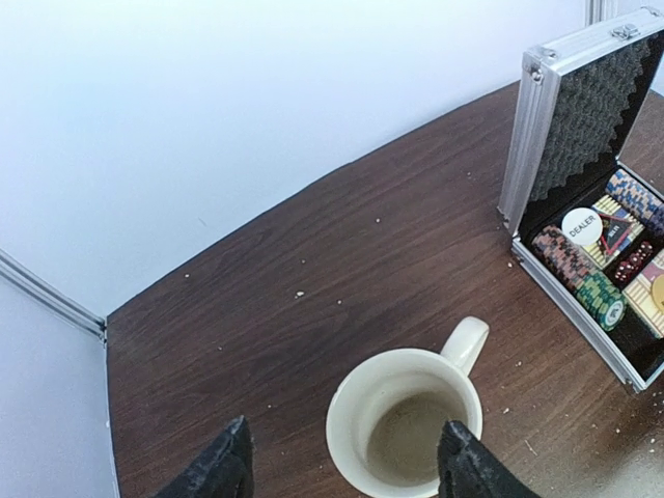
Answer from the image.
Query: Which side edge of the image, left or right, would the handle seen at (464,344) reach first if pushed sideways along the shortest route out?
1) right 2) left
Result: 1) right
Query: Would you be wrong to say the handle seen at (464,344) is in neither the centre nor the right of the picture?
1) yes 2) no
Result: 1) yes
